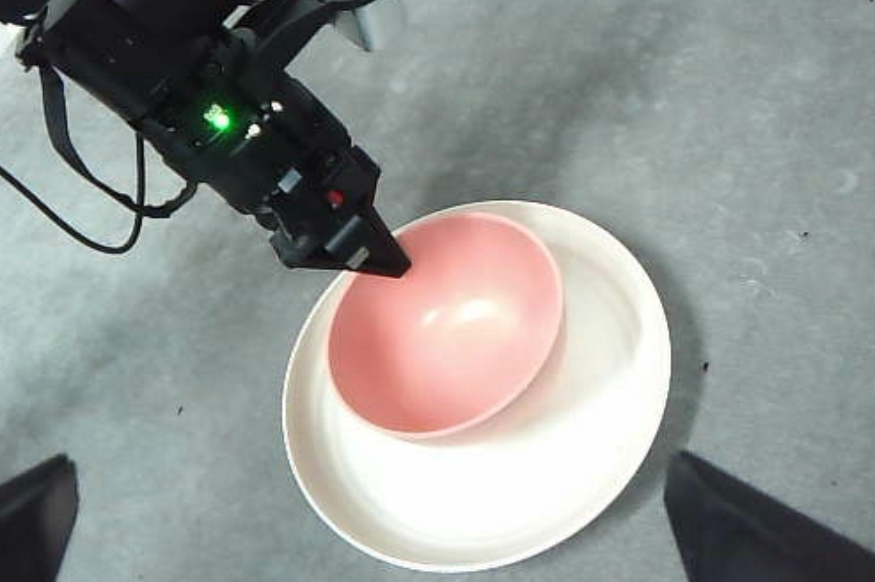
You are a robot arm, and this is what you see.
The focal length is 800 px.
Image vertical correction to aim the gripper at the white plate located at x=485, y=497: down
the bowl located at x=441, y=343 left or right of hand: right
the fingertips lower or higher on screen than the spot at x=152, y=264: lower
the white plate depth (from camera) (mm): 379
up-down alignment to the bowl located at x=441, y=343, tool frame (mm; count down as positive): 114
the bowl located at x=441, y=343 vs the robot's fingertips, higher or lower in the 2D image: higher
